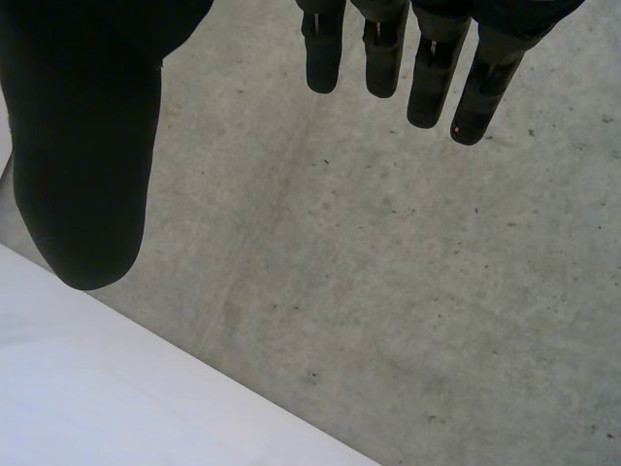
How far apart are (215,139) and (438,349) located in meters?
0.547

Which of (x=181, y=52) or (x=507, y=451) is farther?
(x=181, y=52)

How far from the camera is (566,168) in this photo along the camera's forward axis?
23.69 inches

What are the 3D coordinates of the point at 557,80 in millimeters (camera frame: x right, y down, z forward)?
(406, -243, 613)

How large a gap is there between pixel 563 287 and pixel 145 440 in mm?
627

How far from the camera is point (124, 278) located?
755 millimetres

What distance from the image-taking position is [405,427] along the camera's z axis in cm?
62.4

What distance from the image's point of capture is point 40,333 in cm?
55.8

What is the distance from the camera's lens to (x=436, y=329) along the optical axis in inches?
24.64

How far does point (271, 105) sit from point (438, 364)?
0.541 meters

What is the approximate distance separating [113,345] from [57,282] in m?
0.240

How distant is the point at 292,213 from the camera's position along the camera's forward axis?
691 millimetres

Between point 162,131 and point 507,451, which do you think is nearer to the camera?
point 507,451

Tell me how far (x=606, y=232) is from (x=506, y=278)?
0.162 metres

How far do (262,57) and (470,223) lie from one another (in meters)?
0.484

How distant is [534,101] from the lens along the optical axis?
61.8cm

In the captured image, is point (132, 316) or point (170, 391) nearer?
point (170, 391)

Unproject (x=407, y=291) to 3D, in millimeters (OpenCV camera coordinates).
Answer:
(167, 104, 640)

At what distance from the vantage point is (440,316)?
0.626m

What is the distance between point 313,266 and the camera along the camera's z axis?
67.6 cm

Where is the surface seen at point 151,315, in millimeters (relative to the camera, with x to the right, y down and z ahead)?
(-300, 165, 736)
